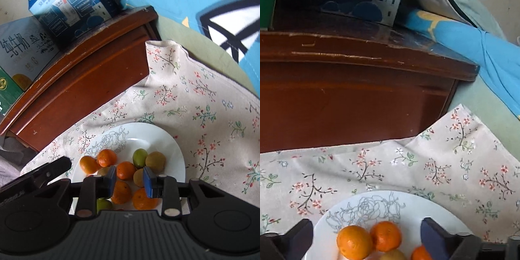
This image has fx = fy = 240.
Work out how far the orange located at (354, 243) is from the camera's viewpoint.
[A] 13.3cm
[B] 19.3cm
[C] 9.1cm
B
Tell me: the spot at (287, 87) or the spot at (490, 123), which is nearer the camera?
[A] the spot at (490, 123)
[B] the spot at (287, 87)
B
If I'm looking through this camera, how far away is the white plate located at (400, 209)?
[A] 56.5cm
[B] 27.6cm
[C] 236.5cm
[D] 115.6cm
B
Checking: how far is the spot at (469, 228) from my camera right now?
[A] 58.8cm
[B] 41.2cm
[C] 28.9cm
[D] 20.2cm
C
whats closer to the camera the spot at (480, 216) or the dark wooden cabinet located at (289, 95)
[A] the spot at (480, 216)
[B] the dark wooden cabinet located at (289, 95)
B
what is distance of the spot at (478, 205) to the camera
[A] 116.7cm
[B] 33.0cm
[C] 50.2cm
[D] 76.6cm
B
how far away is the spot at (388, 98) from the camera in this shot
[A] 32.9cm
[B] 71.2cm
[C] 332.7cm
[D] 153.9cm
A
